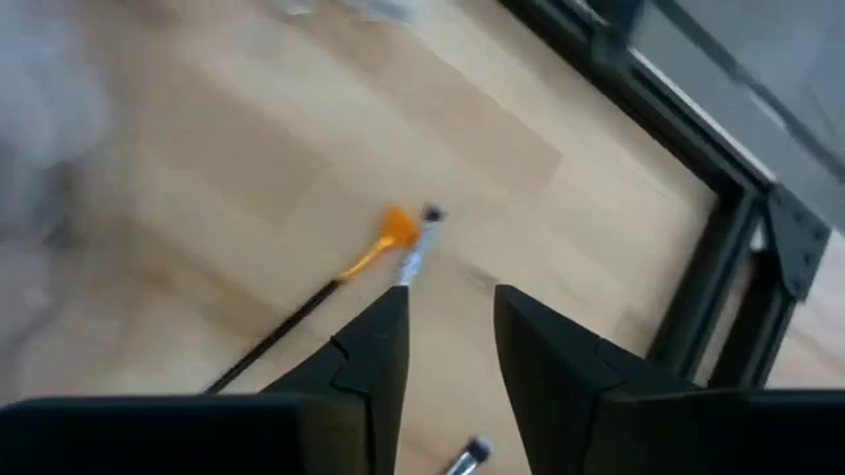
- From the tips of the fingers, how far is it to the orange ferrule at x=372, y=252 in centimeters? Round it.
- 13cm.
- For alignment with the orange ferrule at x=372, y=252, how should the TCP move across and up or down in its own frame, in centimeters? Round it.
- 4cm to the left, then 3cm down.
